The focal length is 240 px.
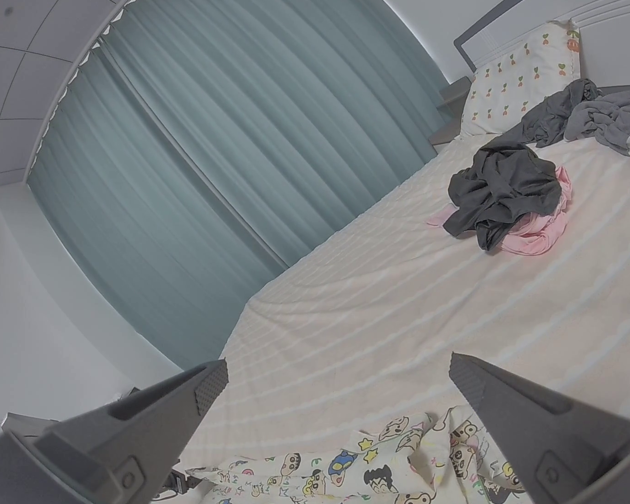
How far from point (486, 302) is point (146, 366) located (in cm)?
258.3

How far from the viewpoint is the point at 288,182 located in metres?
1.507

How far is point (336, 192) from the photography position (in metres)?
1.525

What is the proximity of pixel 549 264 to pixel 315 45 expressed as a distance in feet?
5.421

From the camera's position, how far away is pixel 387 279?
2.042ft

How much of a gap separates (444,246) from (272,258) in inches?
51.44

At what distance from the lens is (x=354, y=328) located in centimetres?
56.4

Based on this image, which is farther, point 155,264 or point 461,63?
point 155,264

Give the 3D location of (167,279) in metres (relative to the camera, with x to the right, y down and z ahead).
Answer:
(-1.222, 0.226, 1.789)

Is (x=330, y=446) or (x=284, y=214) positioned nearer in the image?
(x=330, y=446)

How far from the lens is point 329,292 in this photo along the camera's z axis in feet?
2.664

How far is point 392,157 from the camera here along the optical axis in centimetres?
143.7

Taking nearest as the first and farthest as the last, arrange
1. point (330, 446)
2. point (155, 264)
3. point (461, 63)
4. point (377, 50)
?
point (330, 446) < point (461, 63) < point (377, 50) < point (155, 264)

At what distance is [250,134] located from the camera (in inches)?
55.02

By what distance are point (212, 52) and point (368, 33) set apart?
40.36 inches

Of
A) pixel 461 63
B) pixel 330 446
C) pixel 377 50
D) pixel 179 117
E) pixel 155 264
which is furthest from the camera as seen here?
pixel 155 264

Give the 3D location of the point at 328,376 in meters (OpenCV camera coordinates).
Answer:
(0.028, 0.275, 0.490)

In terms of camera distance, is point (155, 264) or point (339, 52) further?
point (155, 264)

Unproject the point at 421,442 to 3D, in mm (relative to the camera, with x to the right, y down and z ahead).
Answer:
(117, 219, 210)

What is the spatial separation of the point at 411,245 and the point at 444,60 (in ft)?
4.489

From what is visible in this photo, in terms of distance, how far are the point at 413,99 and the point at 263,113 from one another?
3.281 ft

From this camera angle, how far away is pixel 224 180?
1.497 metres

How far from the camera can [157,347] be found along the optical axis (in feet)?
6.691
